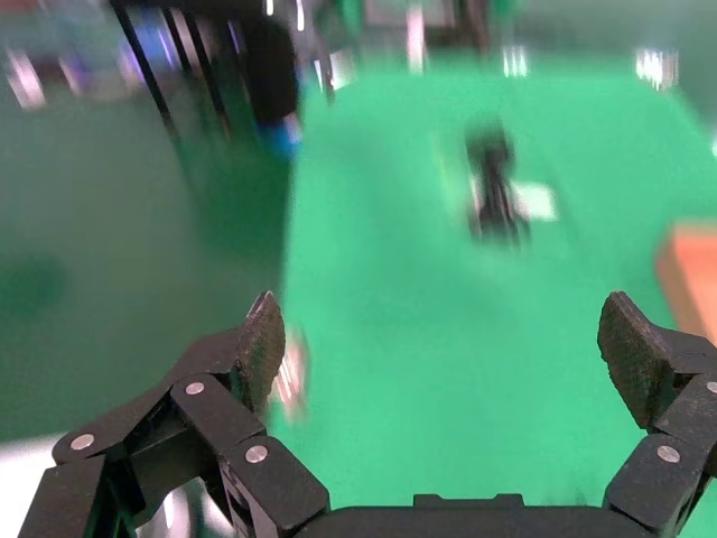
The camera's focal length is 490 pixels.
Please estimate how far point column 374, row 286 lies from point column 192, row 382.
a) 3.2 in
b) 15.2 in
c) 7.0 in
d) 32.9 in
-> b) 15.2 in
distance from camera to point column 692, row 290?
a) 28.5 in
b) 16.9 in
c) 10.0 in
-> b) 16.9 in
Point column 692, row 290 and point column 399, row 101: distance?
a) 17.6 in
b) 10.3 in
-> a) 17.6 in
How far is point column 371, row 406 from me, looking through this camera?
a) 15.9 in
b) 29.6 in
-> a) 15.9 in
Please give distance of point column 371, row 406 from point column 505, row 331.
a) 5.6 in
b) 47.4 in
c) 11.4 in
d) 23.3 in
-> a) 5.6 in
Estimate the distance from the camera to point column 505, row 331.
a) 11.0 in
b) 17.3 in
c) 27.2 in
d) 7.0 in
-> b) 17.3 in
If I'm looking through this camera, how far away is point column 192, row 382?
a) 2.2 in
b) 4.0 in
-> b) 4.0 in
